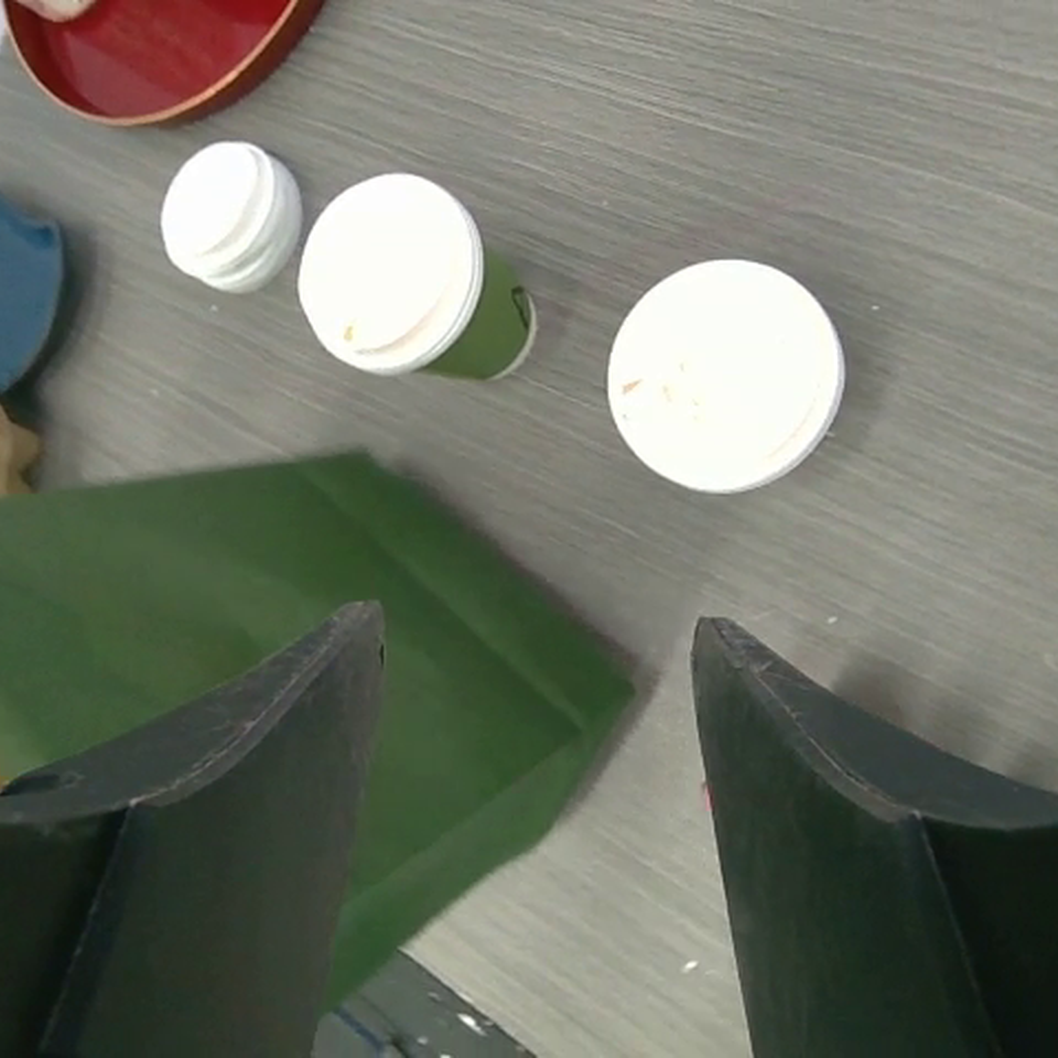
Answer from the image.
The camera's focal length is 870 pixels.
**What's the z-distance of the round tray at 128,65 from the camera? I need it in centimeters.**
I'd estimate 59.7 centimeters.

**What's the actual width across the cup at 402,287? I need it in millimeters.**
Roughly 107 millimeters.

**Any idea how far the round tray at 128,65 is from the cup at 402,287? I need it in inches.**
It comes to 15.1 inches.

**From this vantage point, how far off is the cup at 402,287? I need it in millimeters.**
Looks like 381 millimeters.

